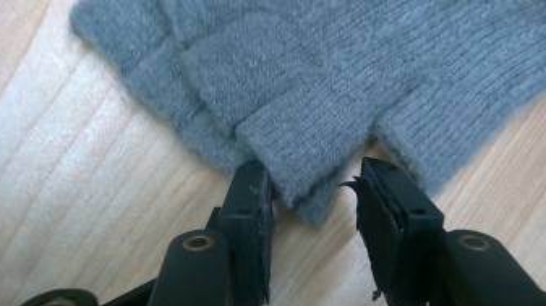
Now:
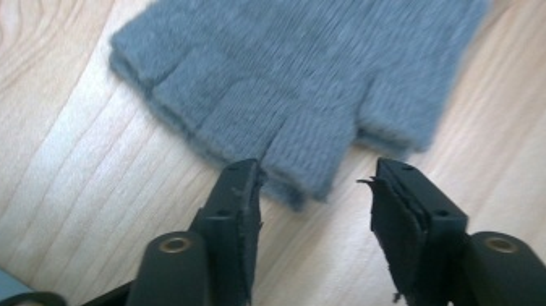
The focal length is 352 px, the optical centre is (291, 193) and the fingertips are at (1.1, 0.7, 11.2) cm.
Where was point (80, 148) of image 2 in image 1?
[33, 138]
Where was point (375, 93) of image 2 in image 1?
[409, 104]
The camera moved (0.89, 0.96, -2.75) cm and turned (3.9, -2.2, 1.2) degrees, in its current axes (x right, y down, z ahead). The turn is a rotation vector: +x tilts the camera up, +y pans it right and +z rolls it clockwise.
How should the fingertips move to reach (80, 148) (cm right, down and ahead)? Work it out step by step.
Match in image 1: (33, 138)
Lens distortion: small
Without the rotation = (33, 138) rotated by (-3.9, 2.2, -1.2) degrees = (54, 169)
Disparity in x = 54 - 80 = -26 px
Pixels from centre = 54 - 291 = -237 px
Depth = (focal length · move right - pixels from centre · move ahead) / disparity = (352 · 0.89 - (-237) · (-2.75)) / (-26) = (313.28 - 651.75) / (-26) = -338.47 / (-26) = 13.0 cm
Right of the camera = (x - centre x) · depth / focal length = (80 - 291) · 13.0 / 352 = -7.8 cm
Down from the camera = (y - centre y) · depth / focal length = (148 - 193) · 13.0 / 352 = -1.7 cm
Offset = (right, down, depth) - fingertips = (-7.8, -1.7, 13.0) - (1.1, 0.7, 11.2) = (-8.9, -2.4, 1.8) cm
Is that point where the fingertips would close? no
